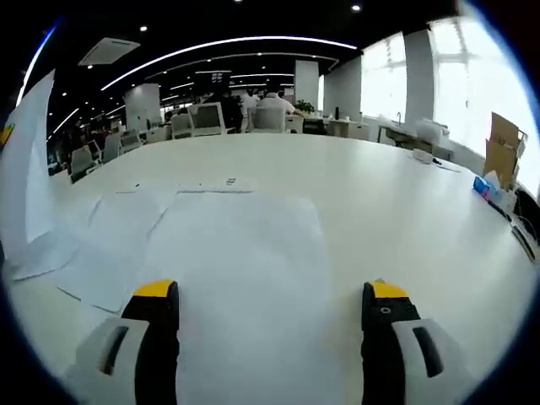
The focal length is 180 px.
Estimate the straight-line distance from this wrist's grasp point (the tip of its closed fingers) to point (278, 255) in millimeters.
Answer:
23

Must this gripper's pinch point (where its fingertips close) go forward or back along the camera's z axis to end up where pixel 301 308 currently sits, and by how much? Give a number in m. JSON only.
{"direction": "back", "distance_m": 0.026}

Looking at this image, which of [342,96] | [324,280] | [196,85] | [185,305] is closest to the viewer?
[185,305]

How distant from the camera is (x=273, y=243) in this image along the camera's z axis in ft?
0.52

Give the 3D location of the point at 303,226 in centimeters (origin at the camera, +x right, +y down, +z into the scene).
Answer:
(3.4, 2.2, 18.0)

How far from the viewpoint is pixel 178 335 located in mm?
78

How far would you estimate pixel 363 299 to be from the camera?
10.0 cm

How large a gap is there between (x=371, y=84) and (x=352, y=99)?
104.0 cm

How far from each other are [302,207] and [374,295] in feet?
0.47

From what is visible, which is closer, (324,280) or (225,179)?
(324,280)

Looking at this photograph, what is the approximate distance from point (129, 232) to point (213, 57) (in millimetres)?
5644

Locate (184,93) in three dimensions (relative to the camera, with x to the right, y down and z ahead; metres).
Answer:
(-3.108, -4.042, 4.925)

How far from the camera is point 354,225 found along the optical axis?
179 millimetres

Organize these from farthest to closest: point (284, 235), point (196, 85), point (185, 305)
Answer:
point (196, 85)
point (284, 235)
point (185, 305)

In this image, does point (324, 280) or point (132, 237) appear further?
point (132, 237)

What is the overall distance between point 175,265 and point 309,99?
19.088 feet

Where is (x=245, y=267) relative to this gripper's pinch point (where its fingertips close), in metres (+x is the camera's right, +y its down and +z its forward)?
(-0.031, -0.006, 0.006)

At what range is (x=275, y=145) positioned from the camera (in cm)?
51.9

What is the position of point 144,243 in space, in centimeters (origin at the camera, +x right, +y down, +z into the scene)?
(-13.2, 4.0, 14.9)

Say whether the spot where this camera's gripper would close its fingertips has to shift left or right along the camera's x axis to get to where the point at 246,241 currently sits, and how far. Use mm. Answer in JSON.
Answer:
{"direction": "left", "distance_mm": 33}

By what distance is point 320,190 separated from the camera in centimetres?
25.4

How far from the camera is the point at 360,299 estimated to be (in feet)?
0.34

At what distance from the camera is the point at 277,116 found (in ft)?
6.42

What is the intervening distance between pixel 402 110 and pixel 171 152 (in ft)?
10.32

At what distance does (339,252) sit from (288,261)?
48 mm

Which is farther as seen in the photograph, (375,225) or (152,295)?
(375,225)

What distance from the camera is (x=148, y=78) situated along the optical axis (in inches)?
144.30
